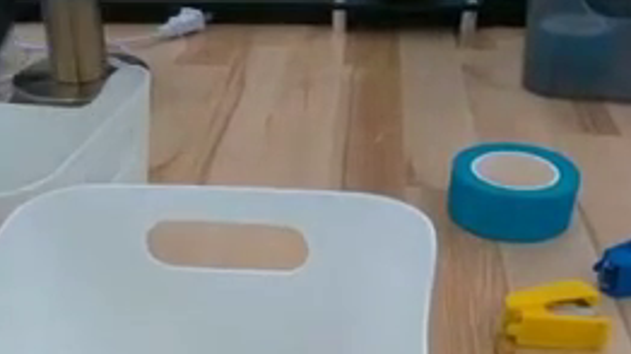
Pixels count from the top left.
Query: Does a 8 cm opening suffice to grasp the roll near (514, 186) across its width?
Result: yes
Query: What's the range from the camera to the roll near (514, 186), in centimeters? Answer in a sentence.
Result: The camera is separated from the roll near (514, 186) by 38.2 cm.
